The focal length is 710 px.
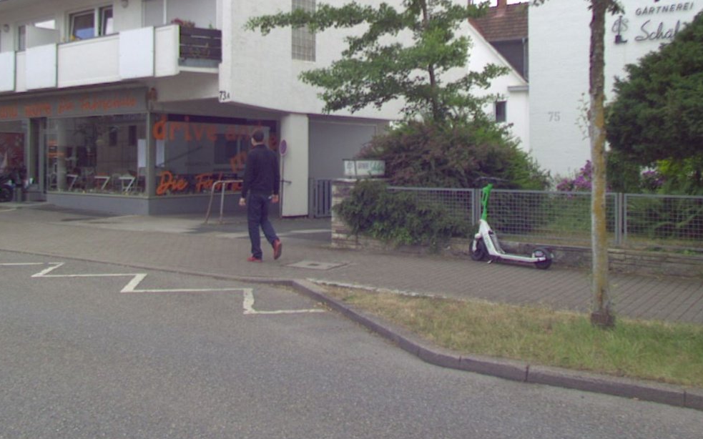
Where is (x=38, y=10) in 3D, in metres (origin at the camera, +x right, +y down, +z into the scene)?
(-9.75, -6.30, 21.23)

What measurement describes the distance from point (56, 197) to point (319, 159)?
8.48 meters

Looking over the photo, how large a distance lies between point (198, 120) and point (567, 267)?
13.4 meters

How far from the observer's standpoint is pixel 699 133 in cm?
832

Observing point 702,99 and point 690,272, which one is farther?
point 690,272

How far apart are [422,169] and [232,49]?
6635 millimetres

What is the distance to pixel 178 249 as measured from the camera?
11864 millimetres

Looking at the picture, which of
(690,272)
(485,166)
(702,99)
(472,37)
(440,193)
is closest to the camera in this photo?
(702,99)

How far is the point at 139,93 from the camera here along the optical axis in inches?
723

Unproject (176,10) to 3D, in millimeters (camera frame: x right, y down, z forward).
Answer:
(-4503, -5200, 17682)

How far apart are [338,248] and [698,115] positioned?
216 inches

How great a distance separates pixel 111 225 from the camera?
16098 mm

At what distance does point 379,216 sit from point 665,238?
538cm

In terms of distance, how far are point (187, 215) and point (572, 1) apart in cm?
1174

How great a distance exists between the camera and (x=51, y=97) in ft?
67.8

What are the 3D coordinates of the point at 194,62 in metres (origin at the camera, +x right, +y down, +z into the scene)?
(-3.68, -3.56, 16.21)

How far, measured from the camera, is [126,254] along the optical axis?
1165 centimetres

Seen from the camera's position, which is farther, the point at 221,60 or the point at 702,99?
the point at 221,60

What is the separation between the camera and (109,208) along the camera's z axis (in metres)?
19.4

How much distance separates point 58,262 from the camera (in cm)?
1105

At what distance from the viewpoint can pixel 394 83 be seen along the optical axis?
13830mm

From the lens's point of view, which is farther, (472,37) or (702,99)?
(472,37)

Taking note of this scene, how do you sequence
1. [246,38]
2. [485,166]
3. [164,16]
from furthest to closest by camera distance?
1. [164,16]
2. [246,38]
3. [485,166]
